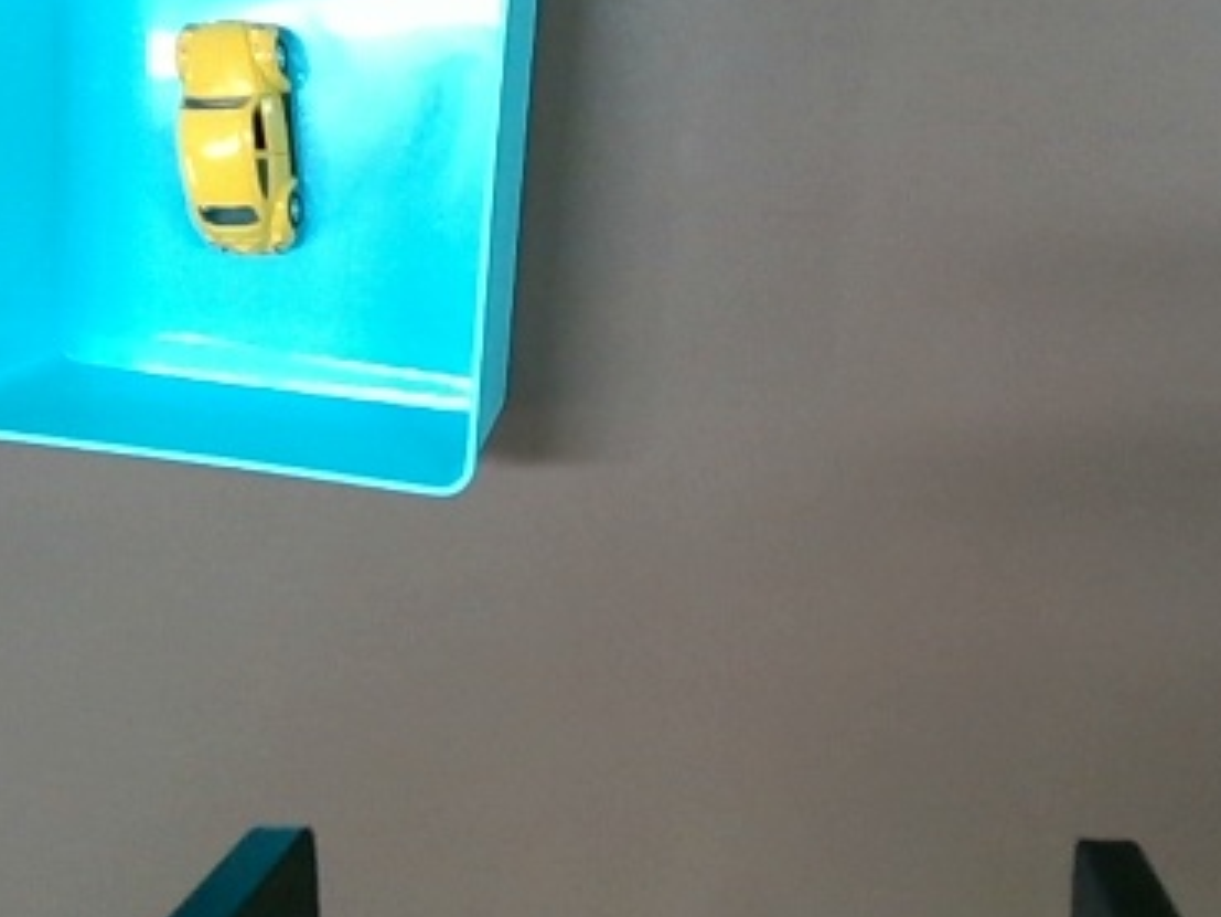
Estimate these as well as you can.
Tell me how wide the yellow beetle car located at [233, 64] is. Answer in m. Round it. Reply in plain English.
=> The yellow beetle car located at [233, 64] is roughly 0.05 meters across.
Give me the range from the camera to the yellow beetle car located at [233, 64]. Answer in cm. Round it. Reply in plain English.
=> The yellow beetle car located at [233, 64] sits 57 centimeters from the camera.
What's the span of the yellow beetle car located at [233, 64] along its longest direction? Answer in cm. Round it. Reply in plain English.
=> In the real world, the longest dimension of the yellow beetle car located at [233, 64] is about 10 centimeters.
